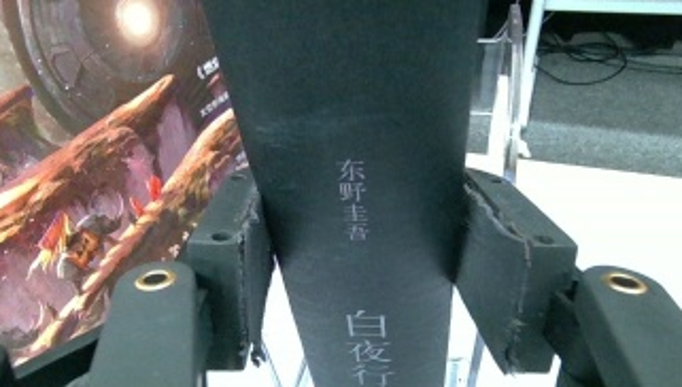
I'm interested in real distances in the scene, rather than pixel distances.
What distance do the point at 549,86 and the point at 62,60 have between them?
1.775m

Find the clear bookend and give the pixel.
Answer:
(513, 92)

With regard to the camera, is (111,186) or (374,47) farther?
(111,186)

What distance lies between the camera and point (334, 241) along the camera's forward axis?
0.087 metres

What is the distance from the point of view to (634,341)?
0.058 meters

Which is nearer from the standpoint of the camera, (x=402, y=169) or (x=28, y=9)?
(x=402, y=169)

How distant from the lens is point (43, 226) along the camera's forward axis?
16.0 cm

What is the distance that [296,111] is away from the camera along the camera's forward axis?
73 mm

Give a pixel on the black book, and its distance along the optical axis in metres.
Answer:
[353, 145], 0.075 metres

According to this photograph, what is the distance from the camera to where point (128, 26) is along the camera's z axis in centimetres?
18.0

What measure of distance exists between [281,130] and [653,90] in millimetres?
1896

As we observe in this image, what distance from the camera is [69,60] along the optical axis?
0.161m

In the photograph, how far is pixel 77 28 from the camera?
0.530 ft

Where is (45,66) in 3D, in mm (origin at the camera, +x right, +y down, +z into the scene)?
(-101, -44, 154)

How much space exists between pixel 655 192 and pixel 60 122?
1.120 ft

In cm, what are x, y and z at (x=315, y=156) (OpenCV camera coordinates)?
(-0.4, -0.6, 7.7)

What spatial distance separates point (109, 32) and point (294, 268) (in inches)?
5.35

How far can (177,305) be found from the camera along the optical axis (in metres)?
0.063

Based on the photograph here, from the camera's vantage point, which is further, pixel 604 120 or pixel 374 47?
pixel 604 120
